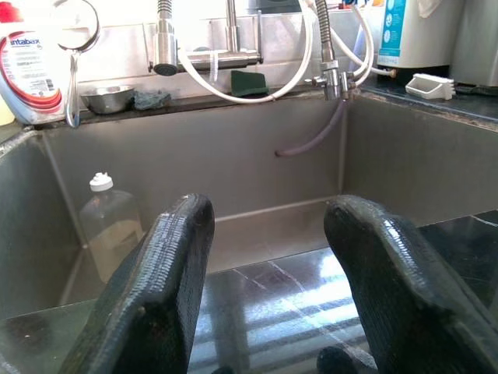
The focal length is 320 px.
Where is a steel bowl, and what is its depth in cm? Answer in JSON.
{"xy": [107, 100], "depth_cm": 47.5}
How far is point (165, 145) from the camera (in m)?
0.52
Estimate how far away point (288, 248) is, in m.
0.53
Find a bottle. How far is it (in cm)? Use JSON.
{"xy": [110, 217], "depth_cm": 44.1}
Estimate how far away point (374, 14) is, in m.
0.56
